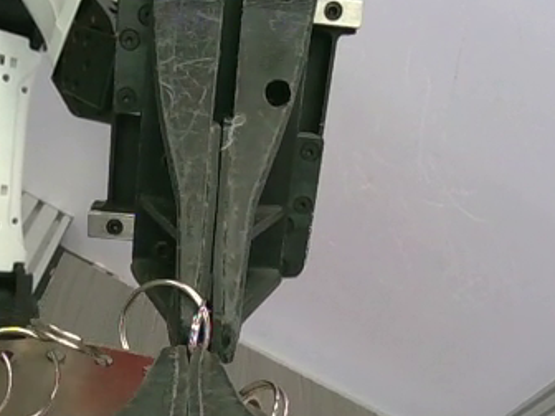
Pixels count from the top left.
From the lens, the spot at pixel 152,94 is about 0.213 m away.
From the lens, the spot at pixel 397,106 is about 0.764 m away.
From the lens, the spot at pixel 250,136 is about 0.186 m away.
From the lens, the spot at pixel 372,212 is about 0.833 m away.
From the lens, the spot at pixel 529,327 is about 0.917 m away.
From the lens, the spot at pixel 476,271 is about 0.874 m away.
